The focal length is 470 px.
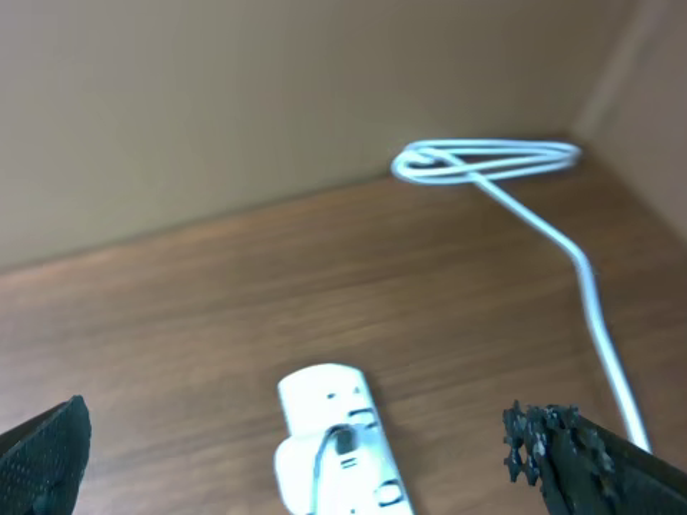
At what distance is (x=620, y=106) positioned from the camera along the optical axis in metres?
0.530

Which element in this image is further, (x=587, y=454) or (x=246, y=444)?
(x=246, y=444)

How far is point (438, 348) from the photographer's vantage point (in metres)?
0.420

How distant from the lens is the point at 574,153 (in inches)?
22.44

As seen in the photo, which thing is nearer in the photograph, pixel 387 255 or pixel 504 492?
pixel 504 492

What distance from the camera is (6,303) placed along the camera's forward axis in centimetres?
43.3

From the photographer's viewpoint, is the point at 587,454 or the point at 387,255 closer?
the point at 587,454

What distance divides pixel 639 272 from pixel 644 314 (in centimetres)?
5.0

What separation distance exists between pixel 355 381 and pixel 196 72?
0.945ft

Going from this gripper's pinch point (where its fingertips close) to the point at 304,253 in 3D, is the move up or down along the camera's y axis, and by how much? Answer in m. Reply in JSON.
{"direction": "up", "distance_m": 0.038}

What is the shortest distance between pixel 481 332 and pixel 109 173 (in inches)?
14.80

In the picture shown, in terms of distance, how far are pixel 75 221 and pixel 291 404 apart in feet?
0.945

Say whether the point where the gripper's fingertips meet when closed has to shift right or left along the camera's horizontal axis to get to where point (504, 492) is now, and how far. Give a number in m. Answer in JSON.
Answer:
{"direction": "right", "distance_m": 0.125}

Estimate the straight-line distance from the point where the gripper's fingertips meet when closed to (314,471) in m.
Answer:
0.229

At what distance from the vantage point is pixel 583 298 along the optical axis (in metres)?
0.455

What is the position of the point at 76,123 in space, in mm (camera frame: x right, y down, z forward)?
(-226, -113, 376)

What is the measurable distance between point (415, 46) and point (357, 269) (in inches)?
8.66

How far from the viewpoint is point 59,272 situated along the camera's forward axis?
45.9cm

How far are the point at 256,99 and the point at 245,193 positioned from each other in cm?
11.5

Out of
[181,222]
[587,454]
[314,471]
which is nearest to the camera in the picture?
[587,454]

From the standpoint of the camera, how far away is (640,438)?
1.216ft

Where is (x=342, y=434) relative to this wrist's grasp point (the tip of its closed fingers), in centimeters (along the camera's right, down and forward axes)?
(0.5, 8.3, 21.6)

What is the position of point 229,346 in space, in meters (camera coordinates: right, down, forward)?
(-0.103, 0.081, 0.414)

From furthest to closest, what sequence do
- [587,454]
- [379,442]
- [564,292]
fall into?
[564,292], [379,442], [587,454]

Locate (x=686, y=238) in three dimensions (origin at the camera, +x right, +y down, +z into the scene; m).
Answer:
(0.355, -0.020, 0.503)

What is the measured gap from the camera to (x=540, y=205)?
1.730 ft

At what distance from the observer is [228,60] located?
0.384 metres
